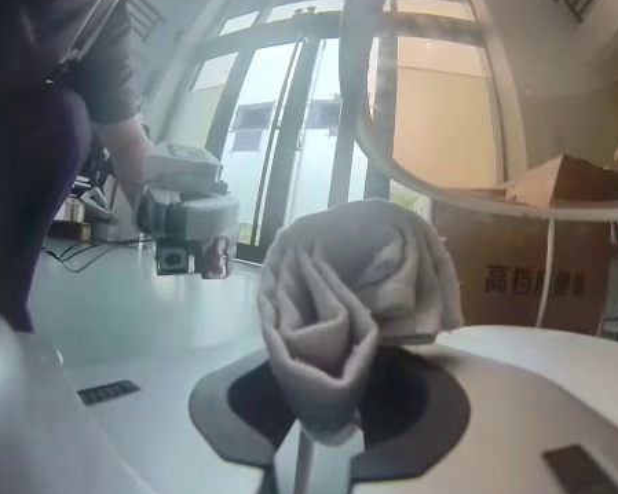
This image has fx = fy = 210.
Query: How far away does the spot at pixel (490,183) sit from the point where this was shot? Use a full sentence.
Result: The estimated depth of the spot at pixel (490,183) from the camera is 1.20m.
Query: Which is closest to the camera between the spot at pixel (141,172) and the spot at pixel (454,160)? Use a full sentence.
Result: Weighing the spot at pixel (141,172) against the spot at pixel (454,160) for camera distance, the nearer is the spot at pixel (141,172).
Query: Report the point-to-point distance between the spot at pixel (468,119) and the spot at pixel (454,160). Use a full sentence.
Result: The spot at pixel (468,119) and the spot at pixel (454,160) sit about 0.42m from each other.
Query: If I'm looking through this camera, how far away is the spot at pixel (227,156)? Use a full sentence.
Result: The camera is separated from the spot at pixel (227,156) by 1.87m.
Query: Distance of the spot at pixel (362,182) from the lens? Use a full sentence.
Result: The distance from the camera to the spot at pixel (362,182) is 1.47m.
Query: Work out how far the spot at pixel (392,98) is from the spot at pixel (362,182). Use a full sentence.
Result: Between the spot at pixel (392,98) and the spot at pixel (362,182), the distance is 0.78m.
Query: What is the depth value of the spot at pixel (392,98)? Use a full sentence.
Result: The estimated depth of the spot at pixel (392,98) from the camera is 1.36m.
